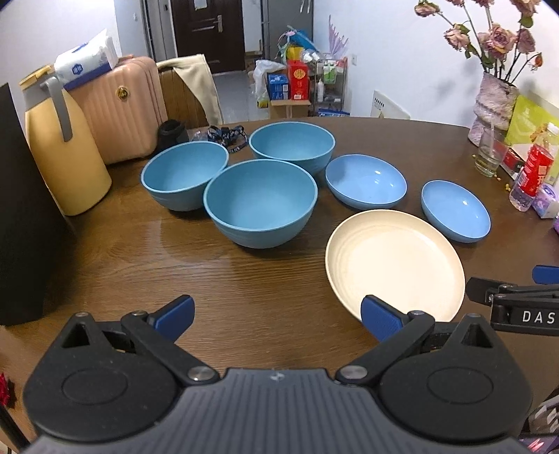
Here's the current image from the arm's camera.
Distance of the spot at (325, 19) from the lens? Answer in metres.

About 1.911 metres

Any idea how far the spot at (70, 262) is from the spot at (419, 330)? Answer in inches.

About 19.4 inches

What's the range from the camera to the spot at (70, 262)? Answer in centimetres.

About 34.5 centimetres

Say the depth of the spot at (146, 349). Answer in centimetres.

About 6.8 centimetres

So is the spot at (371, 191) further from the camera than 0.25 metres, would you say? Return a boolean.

True

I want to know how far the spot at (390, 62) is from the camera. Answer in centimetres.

About 113.9 centimetres

